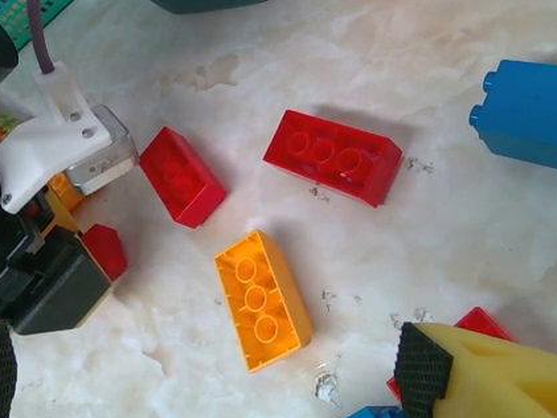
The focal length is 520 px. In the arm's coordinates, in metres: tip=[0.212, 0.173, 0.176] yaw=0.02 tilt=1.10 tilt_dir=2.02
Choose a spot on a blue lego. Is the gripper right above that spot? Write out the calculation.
Blue lego: pixel (545, 114)
Where the gripper would land: (468, 391)
Error right in the picture ~ 0.058 m
Error up in the picture ~ 0.092 m
Picture right, in the arm's axes = (cos(yaw), sin(yaw)) = (cos(0.02), sin(0.02)) = (1.000, 0.020)
Picture up, in the arm's axes = (-sin(yaw), cos(yaw)) = (-0.020, 1.000)
Move = error right * picture right + error up * picture up = 0.058 * (1.000, 0.020) + 0.092 * (-0.020, 1.000) = (0.056, 0.093) m
Target = tip + move = (0.212, 0.173) + (0.056, 0.093) = (0.268, 0.266) m
Length of the move = sqrt(0.056**2 + 0.093**2) = 0.109 m
Lined up (within 0.02 m)? 0.109 >= 0.02, so no
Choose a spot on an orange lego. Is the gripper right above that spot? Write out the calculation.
Orange lego: pixel (270, 315)
Where the gripper would land: (468, 391)
Error right in the picture ~ -0.076 m
Error up in the picture ~ 0.037 m
Picture right, in the arm's axes = (cos(yaw), sin(yaw)) = (cos(0.02), sin(0.02)) = (1.000, 0.020)
Picture up, in the arm's axes = (-sin(yaw), cos(yaw)) = (-0.020, 1.000)
Move = error right * picture right + error up * picture up = -0.076 * (1.000, 0.020) + 0.037 * (-0.020, 1.000) = (-0.077, 0.035) m
Target = tip + move = (0.212, 0.173) + (-0.077, 0.035) = (0.135, 0.208) m
Length of the move = sqrt((-0.077)**2 + 0.035**2) = 0.085 m
Lined up (within 0.02 m)? 0.085 >= 0.02, so no
